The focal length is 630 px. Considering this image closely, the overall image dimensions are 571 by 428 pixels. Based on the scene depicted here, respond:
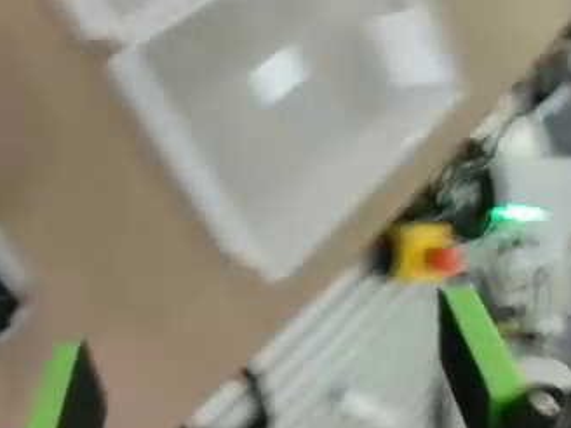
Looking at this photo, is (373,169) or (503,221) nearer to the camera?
(373,169)

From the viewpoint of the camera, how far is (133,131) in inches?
19.36

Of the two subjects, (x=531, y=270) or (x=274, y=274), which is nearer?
(x=274, y=274)

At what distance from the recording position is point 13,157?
1.403ft

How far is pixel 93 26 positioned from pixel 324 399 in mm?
544

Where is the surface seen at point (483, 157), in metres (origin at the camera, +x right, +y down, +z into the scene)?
(0.283, -0.077, 0.872)

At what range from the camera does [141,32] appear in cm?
43.6

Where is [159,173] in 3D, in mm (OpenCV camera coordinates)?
(-103, -33, 509)

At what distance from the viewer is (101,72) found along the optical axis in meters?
0.469

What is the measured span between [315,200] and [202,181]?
0.140m

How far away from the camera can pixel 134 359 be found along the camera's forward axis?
505mm

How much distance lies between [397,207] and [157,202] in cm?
28.2

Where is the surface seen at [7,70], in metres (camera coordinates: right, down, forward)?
(-0.201, -0.102, 0.419)

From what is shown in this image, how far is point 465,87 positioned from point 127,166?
16.23 inches

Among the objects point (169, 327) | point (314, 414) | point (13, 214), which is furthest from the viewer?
point (314, 414)

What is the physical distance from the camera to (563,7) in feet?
2.711

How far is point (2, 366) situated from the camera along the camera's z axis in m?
0.429

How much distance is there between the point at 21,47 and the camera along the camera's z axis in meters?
0.424

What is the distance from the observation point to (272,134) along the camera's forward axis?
58.5 centimetres

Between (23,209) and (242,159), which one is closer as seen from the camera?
(23,209)

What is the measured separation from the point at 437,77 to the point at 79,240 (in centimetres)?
36.8

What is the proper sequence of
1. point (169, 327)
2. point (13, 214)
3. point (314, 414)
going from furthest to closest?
point (314, 414)
point (169, 327)
point (13, 214)

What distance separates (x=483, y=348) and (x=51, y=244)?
39.1 centimetres
